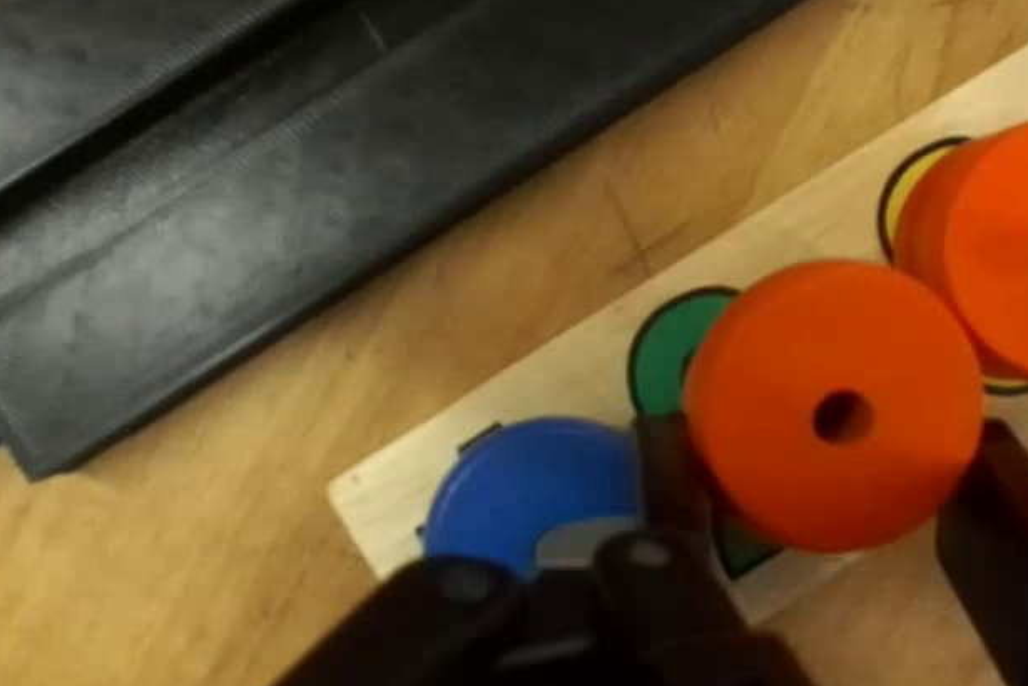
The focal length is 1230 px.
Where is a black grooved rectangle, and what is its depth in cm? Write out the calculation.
Pixel: (81, 357)
Opposite edges: (371, 68), (463, 213)
Size in pixels = √((463 − 371)² + (213 − 68)²) = 172 px
True size ≈ 2.5 cm
Depth = focal length × true size ÷ size in pixels = 1230 × 2.5 ÷ 172 = 17.9 cm
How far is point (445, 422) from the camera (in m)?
0.187
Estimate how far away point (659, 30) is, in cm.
18.1
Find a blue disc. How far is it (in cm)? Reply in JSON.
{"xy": [549, 474], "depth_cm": 17.0}
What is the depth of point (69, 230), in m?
0.182
